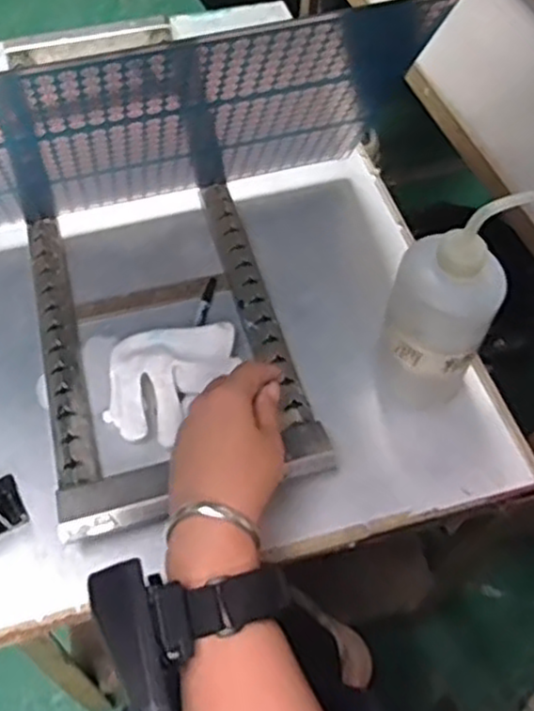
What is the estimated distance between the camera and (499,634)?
1.013m

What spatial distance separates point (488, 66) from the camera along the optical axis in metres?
0.562

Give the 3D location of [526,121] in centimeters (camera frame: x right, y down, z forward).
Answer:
(19.8, -17.9, 53.8)

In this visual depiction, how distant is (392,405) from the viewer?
60.1cm

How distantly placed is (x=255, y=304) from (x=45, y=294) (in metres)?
0.181

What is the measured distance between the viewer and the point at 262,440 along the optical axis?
46.4 centimetres

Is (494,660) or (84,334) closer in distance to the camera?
(84,334)

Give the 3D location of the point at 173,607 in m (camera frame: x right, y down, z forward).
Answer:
(-0.047, 0.120, 0.388)

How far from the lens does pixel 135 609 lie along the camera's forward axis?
38.7 centimetres

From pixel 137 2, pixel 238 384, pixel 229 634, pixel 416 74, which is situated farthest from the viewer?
pixel 137 2

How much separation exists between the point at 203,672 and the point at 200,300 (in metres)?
0.319

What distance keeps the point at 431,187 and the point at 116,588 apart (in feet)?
3.213

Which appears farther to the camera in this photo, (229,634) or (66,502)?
(66,502)

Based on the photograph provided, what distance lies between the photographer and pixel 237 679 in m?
0.385

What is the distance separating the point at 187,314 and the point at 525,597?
66.0 cm

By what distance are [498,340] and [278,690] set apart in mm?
651

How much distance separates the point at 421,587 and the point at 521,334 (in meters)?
0.323

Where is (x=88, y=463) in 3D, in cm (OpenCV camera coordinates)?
(-13.5, 7.7, 56.5)

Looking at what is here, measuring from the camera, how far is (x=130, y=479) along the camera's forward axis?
54.4cm

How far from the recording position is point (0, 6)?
1628mm

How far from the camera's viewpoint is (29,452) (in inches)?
22.59

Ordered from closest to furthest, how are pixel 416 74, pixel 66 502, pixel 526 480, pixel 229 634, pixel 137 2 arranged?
1. pixel 229 634
2. pixel 66 502
3. pixel 526 480
4. pixel 416 74
5. pixel 137 2

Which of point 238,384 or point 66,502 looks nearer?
point 238,384
